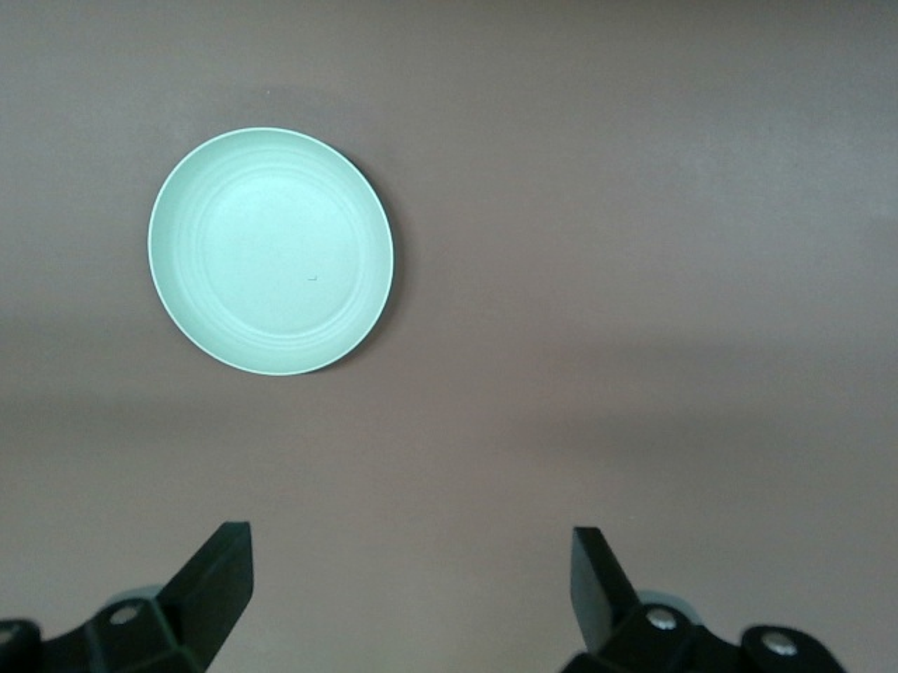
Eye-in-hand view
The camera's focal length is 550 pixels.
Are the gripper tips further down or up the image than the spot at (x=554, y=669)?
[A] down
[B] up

B

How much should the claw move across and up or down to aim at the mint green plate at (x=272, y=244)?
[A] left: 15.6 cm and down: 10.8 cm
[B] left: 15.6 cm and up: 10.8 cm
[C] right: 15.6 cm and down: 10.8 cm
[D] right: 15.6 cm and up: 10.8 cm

B

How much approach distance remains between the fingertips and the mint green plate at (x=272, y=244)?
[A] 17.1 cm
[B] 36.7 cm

B

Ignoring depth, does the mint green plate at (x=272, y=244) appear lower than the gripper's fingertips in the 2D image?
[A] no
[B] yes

A

